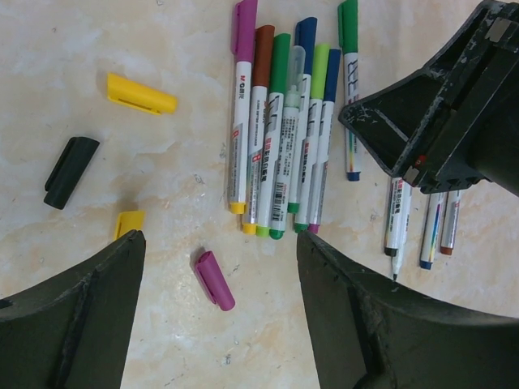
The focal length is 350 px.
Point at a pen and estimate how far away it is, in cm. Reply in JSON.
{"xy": [265, 32], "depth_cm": 23.3}
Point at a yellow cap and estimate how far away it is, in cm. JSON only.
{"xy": [129, 93], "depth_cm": 19.6}
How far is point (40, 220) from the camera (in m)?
0.189
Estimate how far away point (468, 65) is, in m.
0.176
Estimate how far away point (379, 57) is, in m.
0.296
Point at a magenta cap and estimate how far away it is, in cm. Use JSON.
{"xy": [208, 271], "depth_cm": 22.4}
